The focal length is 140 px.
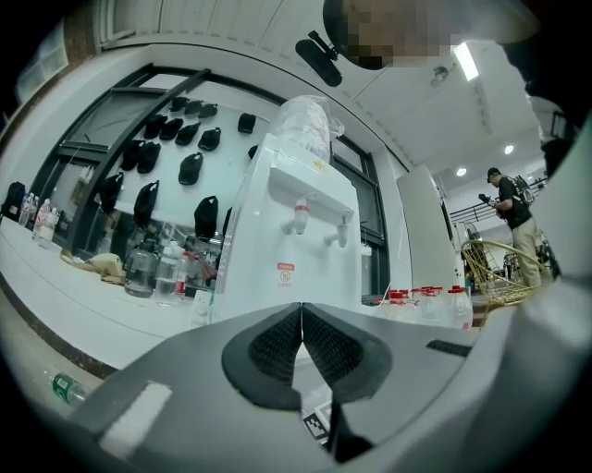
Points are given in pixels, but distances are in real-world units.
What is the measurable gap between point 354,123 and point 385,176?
34.44 inches

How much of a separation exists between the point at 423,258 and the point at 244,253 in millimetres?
1640

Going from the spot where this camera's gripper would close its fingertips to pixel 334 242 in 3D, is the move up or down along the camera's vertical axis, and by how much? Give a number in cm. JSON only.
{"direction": "up", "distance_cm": 3.6}

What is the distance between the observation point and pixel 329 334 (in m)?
0.07

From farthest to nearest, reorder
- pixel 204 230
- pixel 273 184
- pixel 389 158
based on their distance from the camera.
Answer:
pixel 389 158 > pixel 204 230 > pixel 273 184

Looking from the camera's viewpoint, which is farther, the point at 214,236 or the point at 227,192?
the point at 227,192

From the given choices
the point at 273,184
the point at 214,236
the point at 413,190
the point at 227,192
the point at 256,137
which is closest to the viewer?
the point at 273,184

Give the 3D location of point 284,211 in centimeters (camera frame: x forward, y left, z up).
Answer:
(26.8, 2.8, 4.7)

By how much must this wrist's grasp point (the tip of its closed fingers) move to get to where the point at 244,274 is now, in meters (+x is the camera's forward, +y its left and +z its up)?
(0.062, 0.078, 0.001)

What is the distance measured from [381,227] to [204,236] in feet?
5.84

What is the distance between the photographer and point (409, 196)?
136.4 centimetres

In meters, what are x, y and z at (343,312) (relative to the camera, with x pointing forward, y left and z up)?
(0.090, -0.032, -0.056)

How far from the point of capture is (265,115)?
3.882ft

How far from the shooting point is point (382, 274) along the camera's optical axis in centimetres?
145.7

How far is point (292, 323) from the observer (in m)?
0.09

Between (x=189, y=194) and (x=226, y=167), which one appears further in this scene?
(x=226, y=167)

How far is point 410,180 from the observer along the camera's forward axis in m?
1.37

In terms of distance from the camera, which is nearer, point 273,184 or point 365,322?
point 365,322

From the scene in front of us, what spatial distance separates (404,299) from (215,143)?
1549 mm

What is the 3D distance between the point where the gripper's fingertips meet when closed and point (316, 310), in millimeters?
16

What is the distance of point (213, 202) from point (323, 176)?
753mm

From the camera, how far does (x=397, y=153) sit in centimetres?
200.1

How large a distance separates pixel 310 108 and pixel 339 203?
1.489 ft

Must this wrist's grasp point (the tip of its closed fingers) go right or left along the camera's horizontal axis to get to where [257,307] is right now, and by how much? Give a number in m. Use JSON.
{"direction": "left", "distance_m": 0.071}

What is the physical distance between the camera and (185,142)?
2.402 feet

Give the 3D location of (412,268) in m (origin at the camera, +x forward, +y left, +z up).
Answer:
(1.201, -1.179, -0.348)

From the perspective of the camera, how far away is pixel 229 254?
0.17m
